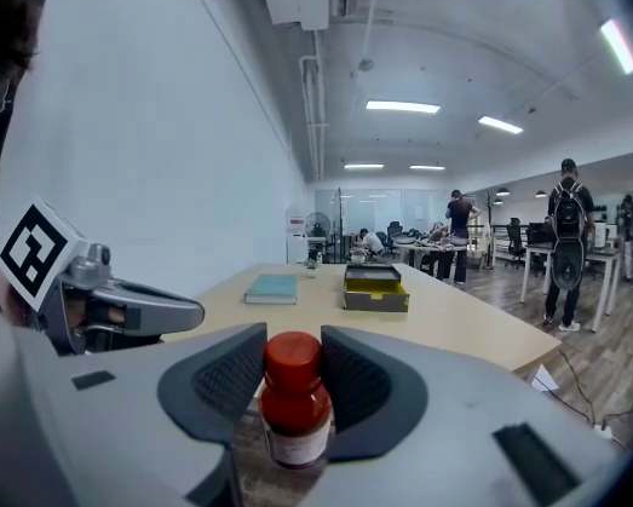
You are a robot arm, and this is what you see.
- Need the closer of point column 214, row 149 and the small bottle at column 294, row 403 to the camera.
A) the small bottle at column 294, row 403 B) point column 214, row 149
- A
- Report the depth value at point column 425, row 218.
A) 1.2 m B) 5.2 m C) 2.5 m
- B
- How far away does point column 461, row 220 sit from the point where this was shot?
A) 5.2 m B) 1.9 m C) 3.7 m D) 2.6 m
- D
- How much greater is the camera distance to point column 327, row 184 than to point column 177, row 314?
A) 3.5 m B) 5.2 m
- B
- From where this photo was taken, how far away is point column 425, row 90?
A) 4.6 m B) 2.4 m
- B
